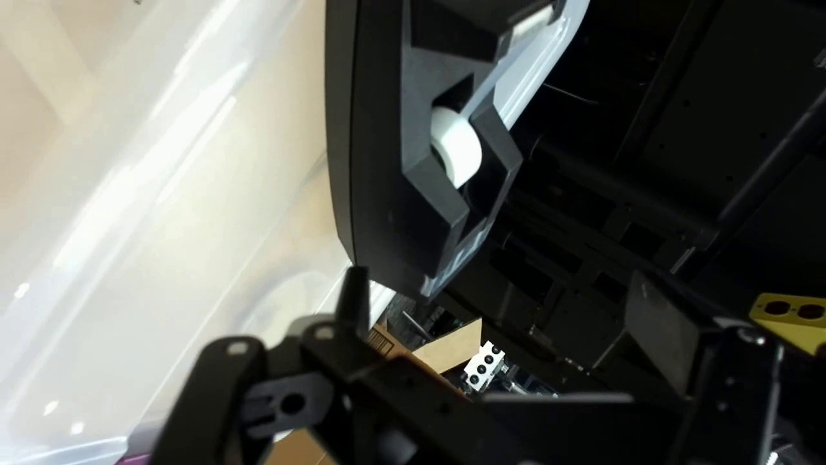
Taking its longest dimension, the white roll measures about 35 mm.
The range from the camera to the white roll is 195 mm.
